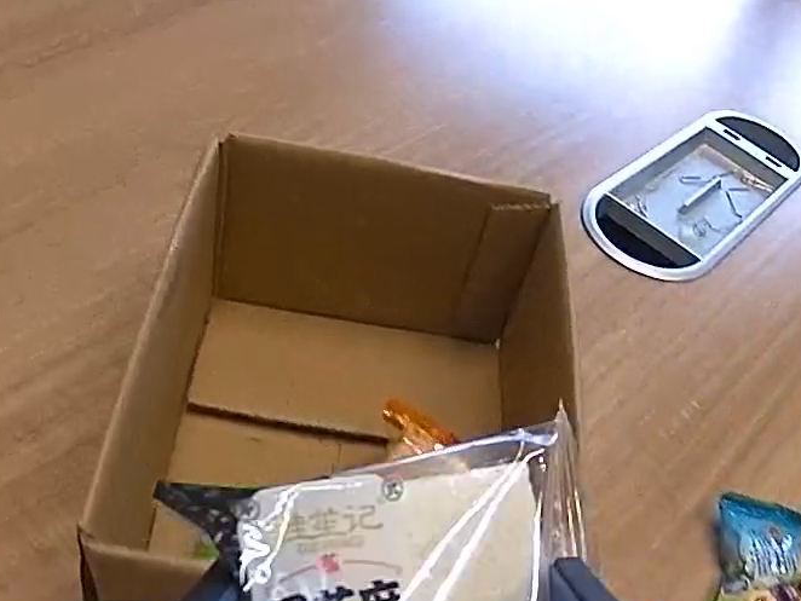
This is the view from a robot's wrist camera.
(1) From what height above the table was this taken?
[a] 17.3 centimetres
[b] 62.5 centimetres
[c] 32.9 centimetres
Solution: c
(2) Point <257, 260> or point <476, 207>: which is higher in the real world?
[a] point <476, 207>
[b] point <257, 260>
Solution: a
